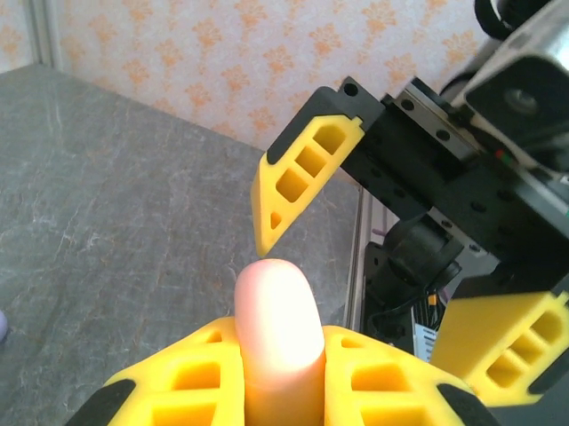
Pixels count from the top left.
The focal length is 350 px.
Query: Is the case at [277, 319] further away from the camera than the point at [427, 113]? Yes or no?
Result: No
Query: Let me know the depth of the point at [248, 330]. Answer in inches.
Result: 3.0 inches
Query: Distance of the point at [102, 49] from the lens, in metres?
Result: 0.715 metres
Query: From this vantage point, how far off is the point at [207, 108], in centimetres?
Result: 73.8 centimetres
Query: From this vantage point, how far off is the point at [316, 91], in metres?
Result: 0.138 metres
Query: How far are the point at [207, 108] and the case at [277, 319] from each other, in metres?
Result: 0.724 metres
